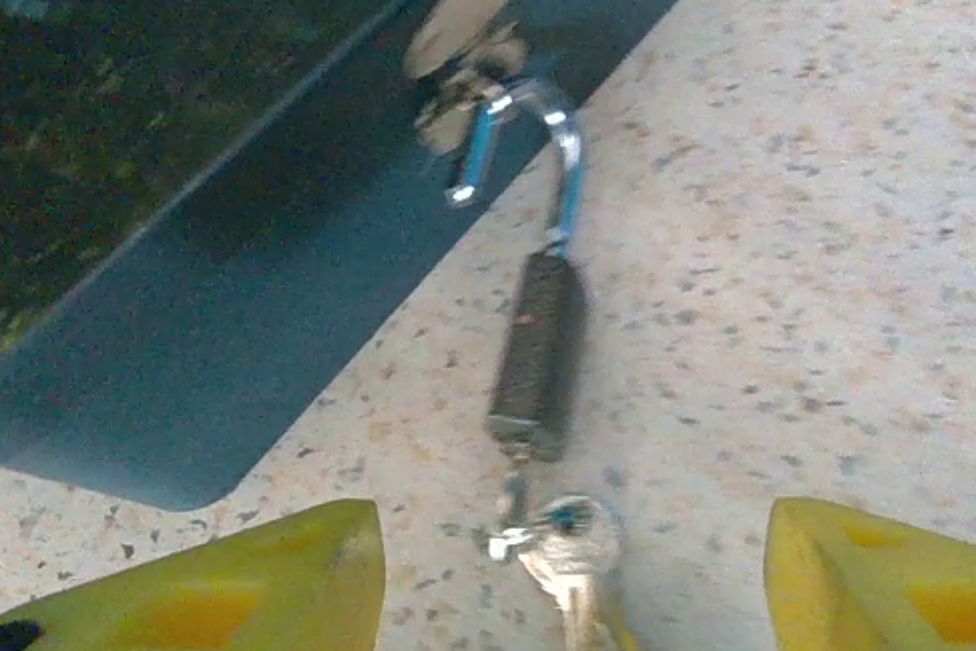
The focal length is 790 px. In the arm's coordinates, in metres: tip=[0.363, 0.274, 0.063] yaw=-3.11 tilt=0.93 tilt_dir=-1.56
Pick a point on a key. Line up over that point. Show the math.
Key: at (575, 561)
Where the gripper would land: (568, 574)
Gap right in the picture ≈ 0.001 m
Gap up in the picture ≈ 0.002 m
Picture right, in the arm's axes = (cos(yaw), sin(yaw)) = (cos(-3.11), sin(-3.11)) = (-1.000, -0.032)
Picture up, in the arm's axes = (-sin(yaw), cos(yaw)) = (0.032, -1.000)
Move = gap right * picture right + gap up * picture up = 0.001 * (-1.000, -0.032) + 0.002 * (0.032, -1.000) = (-0.001, -0.002) m
New position = tip + move = (0.363, 0.274) + (-0.001, -0.002) = (0.362, 0.272) m
Distance to move = sqrt((-0.001)^2 + (-0.002)^2) = 0.002 m
Lined up before the move (within 0.02 m)? 0.002 < 0.02, so yes
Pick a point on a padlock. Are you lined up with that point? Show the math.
Padlock: at (531, 354)
Where the gripper would land: (568, 574)
Gap right in the picture ≈ -0.006 m
Gap up in the picture ≈ 0.031 m
Picture right, in the arm's axes = (cos(yaw), sin(yaw)) = (cos(-3.11), sin(-3.11)) = (-1.000, -0.032)
Picture up, in the arm's axes = (-sin(yaw), cos(yaw)) = (0.032, -1.000)
Move = gap right * picture right + gap up * picture up = -0.006 * (-1.000, -0.032) + 0.031 * (0.032, -1.000) = (0.007, -0.031) m
New position = tip + move = (0.363, 0.274) + (0.007, -0.031) = (0.370, 0.243) m
Distance to move = sqrt(0.007^2 + (-0.031)^2) = 0.032 m
Lined up (within 0.02 m)? 0.032 >= 0.02, so no
